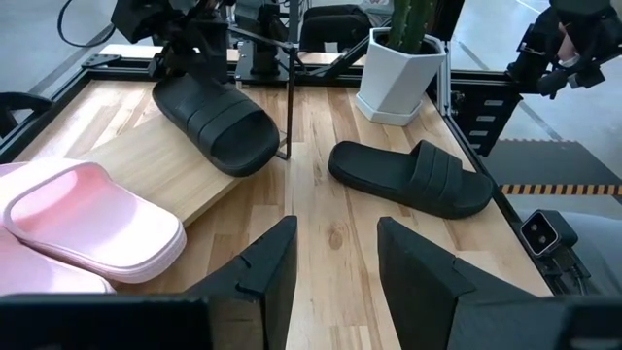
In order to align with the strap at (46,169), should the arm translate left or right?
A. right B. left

B

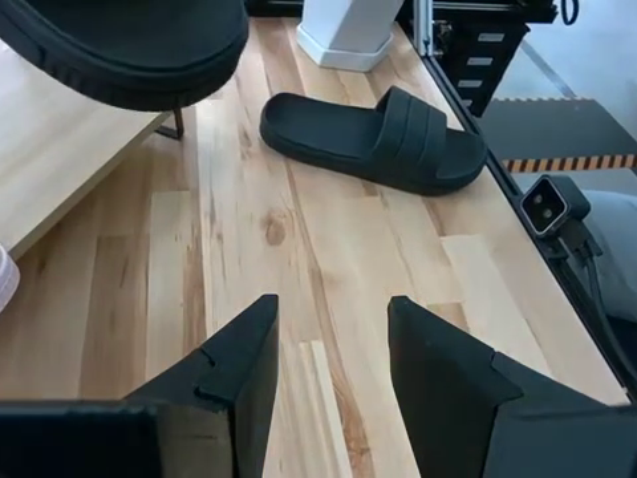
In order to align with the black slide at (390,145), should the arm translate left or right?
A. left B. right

B

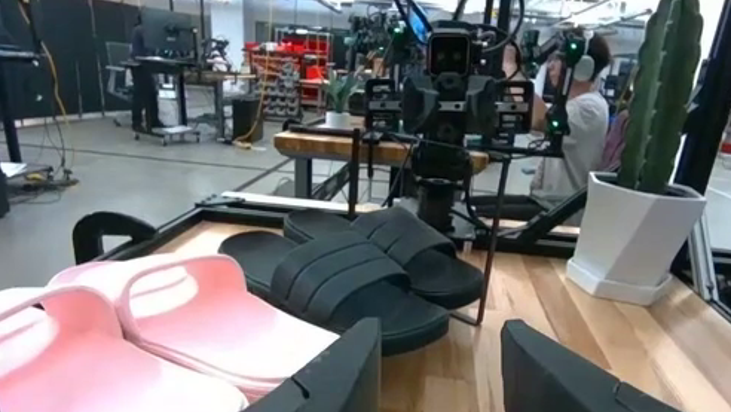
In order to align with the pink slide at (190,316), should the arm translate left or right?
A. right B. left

B

